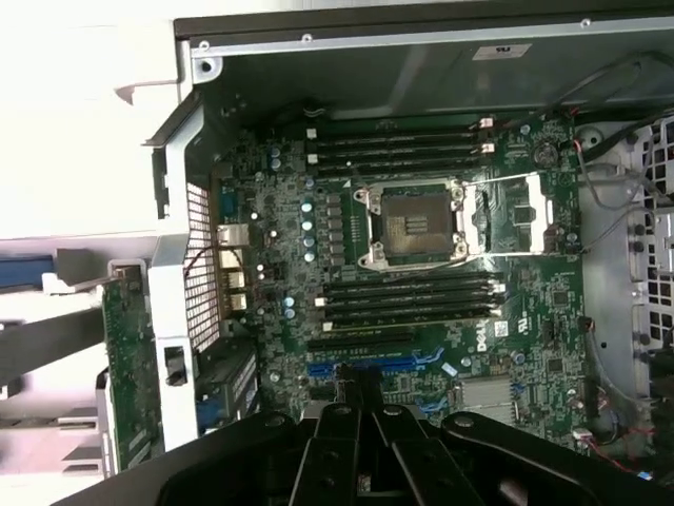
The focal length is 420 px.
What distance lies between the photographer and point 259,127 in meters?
0.337

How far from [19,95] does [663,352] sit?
564 millimetres

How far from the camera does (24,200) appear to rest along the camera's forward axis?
14.18 inches

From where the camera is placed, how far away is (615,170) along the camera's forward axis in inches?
14.24

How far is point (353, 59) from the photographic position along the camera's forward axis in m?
0.236

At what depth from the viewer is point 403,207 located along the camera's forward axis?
1.126 feet

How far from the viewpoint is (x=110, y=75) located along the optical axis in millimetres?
198

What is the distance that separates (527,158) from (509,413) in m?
0.215

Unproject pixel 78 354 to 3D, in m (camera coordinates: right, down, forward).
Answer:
(-0.224, 0.084, 0.357)

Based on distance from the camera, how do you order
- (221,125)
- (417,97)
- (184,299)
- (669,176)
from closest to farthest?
(184,299) < (221,125) < (417,97) < (669,176)

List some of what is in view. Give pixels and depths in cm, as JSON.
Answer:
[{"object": "open processor socket", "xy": [416, 224], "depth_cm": 34.4}]

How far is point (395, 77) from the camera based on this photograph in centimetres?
26.9

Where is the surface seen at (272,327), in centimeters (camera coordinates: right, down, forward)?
(-5.3, 5.8, 34.6)

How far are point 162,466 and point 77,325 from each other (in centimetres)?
28.3

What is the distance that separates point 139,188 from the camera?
1.180 feet

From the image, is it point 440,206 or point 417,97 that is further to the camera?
point 440,206

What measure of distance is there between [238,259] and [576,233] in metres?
0.279

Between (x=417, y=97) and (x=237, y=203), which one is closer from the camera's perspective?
(x=417, y=97)
